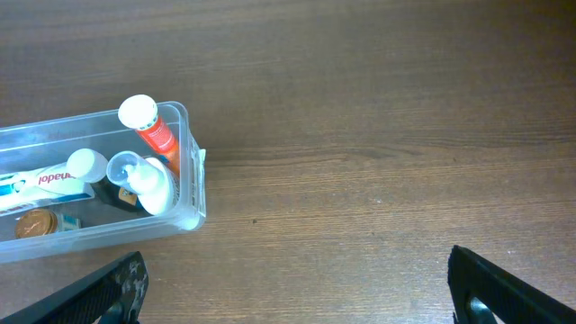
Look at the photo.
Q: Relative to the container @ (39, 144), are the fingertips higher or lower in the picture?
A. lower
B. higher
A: A
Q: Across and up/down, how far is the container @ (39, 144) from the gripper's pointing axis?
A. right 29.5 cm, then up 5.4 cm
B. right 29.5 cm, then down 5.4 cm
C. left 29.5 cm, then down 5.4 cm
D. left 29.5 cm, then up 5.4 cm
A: C
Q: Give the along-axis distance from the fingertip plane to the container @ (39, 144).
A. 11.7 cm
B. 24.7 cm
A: B
